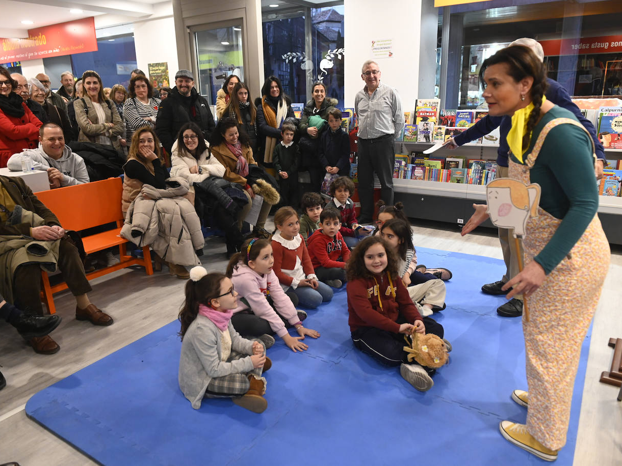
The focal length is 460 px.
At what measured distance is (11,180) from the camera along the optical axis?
334cm

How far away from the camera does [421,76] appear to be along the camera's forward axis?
20.2 feet

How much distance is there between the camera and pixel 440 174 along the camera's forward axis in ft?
18.3

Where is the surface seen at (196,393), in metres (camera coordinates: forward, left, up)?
(2.40, 0.61, -0.84)

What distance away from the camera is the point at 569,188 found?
163 centimetres

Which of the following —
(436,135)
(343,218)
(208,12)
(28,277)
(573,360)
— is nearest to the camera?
(573,360)

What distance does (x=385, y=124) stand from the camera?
17.6ft

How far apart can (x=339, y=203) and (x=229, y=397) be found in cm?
248

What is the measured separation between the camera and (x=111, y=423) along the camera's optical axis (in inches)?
89.8

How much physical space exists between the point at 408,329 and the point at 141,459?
1528mm

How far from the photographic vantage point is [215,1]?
6.82 m

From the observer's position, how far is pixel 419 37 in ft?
19.3

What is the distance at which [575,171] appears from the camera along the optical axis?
1.61 meters

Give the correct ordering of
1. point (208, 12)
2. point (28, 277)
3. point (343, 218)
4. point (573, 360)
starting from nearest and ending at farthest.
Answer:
point (573, 360) < point (28, 277) < point (343, 218) < point (208, 12)

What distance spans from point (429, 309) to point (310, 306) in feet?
2.88

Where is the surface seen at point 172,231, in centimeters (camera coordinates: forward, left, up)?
(407, 124, 1)

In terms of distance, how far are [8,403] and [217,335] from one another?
1.27 metres

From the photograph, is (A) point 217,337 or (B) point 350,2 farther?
(B) point 350,2

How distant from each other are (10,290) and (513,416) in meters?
3.11

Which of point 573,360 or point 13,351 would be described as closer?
point 573,360

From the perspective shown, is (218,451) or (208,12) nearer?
(218,451)

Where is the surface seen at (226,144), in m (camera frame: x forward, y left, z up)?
(4.86, 0.90, 0.93)

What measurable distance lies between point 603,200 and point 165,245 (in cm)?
424
